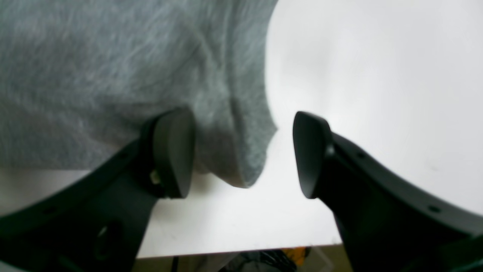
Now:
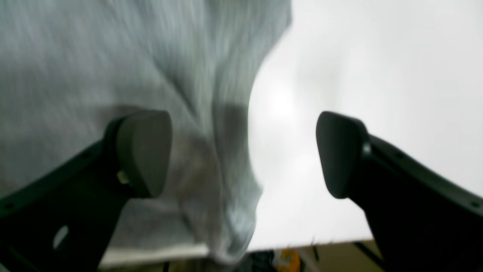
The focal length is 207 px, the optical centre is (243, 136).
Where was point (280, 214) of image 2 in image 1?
[303, 216]
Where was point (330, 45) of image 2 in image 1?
[371, 45]
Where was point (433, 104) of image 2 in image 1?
[469, 110]
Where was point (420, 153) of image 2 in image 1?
[450, 160]
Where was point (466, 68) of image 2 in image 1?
out of view
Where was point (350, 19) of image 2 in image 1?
[395, 17]
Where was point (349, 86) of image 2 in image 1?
[385, 90]
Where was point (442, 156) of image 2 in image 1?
[471, 164]
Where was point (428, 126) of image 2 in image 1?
[462, 133]
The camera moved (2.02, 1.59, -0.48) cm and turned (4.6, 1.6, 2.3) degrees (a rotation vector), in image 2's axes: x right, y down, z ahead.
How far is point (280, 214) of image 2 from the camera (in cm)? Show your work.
Same point in image 1: (303, 216)
Lens distortion: small
With the camera's turn undone = (303, 216) rotated by (-4.6, -1.6, -2.3) degrees = (302, 233)
Disparity in x = 302 − 280 = 22 px
Pixels from centre = 302 − 243 = 59 px
Depth = (focal length × move right − pixels from centre × move ahead) / disparity = (207 × 2.02 − 59 × (-0.48)) / 22 = (418.14 − (-28.32)) / 22 = 446.46 / 22 = 20.3 cm
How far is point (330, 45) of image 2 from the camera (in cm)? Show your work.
Same point in image 1: (371, 45)
Lens distortion: small
With the camera's turn undone = (371, 45) rotated by (-4.6, -1.6, -2.3) degrees = (356, 61)
Disparity in x = 356 − 330 = 26 px
Pixels from centre = 356 − 243 = 113 px
Depth = (focal length × move right − pixels from centre × move ahead) / disparity = (207 × 2.02 − 113 × (-0.48)) / 26 = (418.14 − (-54.24)) / 26 = 472.38 / 26 = 18.2 cm
